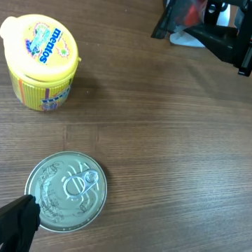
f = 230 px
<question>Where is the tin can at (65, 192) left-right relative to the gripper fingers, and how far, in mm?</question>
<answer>Roughly 83 mm to the left for the tin can at (65, 192).</answer>
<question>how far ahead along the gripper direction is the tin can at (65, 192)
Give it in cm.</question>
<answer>Something like 9.7 cm.</answer>
